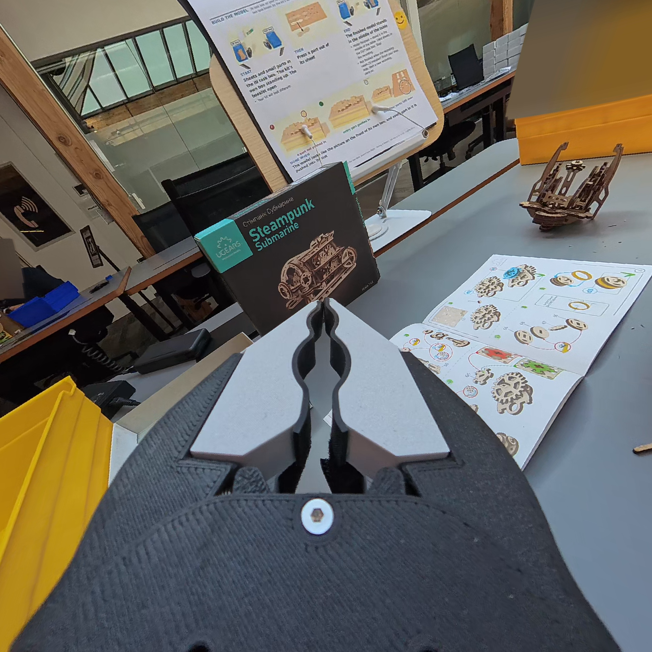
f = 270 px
How far from the camera would you say the kit box near 289,247 is, in mm? No need to be exact. Answer: 321 millimeters
distance camera the instruction board near 317,77
Answer in mm. No need to be exact. Answer: 402 millimeters
What is the direct line distance between point 70,201 and point 260,51, in mm? No need to be exact. Answer: 4403 millimeters
distance from the open instruction booklet near 529,335 to the kit box near 289,247, in mm? No need to be exact. Answer: 256 millimeters
I want to know how far point 229,319 is from the instruction board near 317,77. Answer in mm. No need to be exact. Answer: 407 millimeters
Give the depth of the open instruction booklet near 529,335 relative to the camera. Answer in mm. No need to be exact. Answer: 241 millimeters
distance camera point 260,51
Answer in mm. No need to be exact. Answer: 375 millimeters
